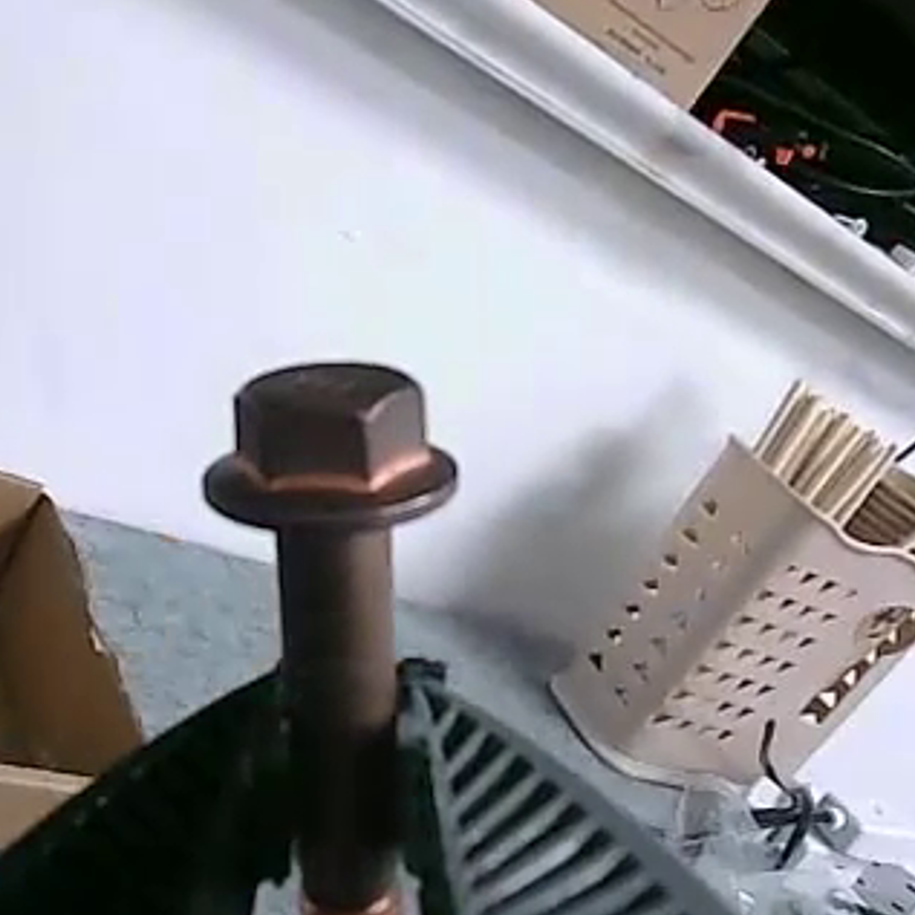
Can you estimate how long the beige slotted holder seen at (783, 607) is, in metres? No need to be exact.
0.23 m
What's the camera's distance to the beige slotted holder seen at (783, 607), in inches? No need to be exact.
26 in
